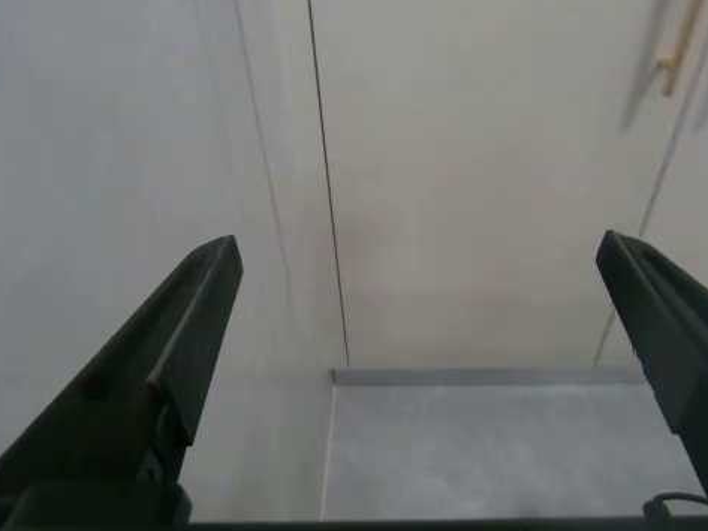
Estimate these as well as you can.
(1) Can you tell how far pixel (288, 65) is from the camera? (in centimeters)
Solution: 51.6 centimeters
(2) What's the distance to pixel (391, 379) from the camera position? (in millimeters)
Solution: 841 millimeters
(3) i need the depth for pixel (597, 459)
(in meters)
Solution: 0.747 meters
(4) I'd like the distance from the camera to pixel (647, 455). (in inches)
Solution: 29.4 inches
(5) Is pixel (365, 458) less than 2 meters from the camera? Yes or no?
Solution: yes
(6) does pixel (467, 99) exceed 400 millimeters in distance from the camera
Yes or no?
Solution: yes
